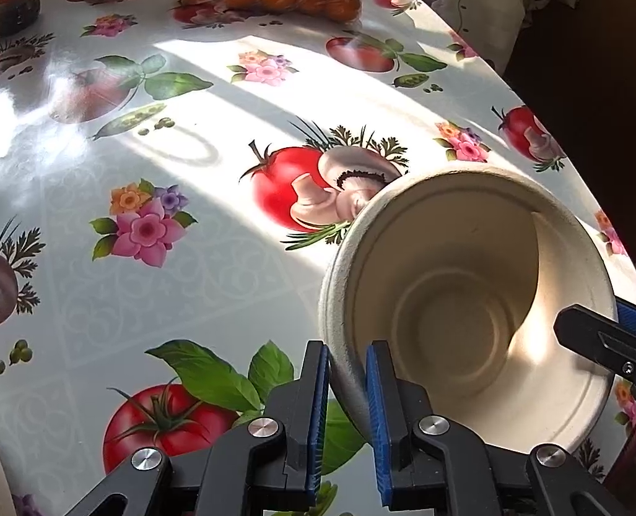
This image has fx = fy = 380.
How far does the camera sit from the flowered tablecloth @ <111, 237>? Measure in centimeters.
Approximately 18.1 cm.
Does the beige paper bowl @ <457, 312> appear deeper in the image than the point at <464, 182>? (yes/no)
Yes.
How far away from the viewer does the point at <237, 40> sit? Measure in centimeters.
Approximately 29.7 cm.
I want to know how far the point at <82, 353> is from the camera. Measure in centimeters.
Approximately 15.0 cm.
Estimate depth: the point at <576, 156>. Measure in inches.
Approximately 31.4 in.
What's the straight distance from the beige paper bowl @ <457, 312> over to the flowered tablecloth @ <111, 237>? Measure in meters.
Approximately 0.182 m.
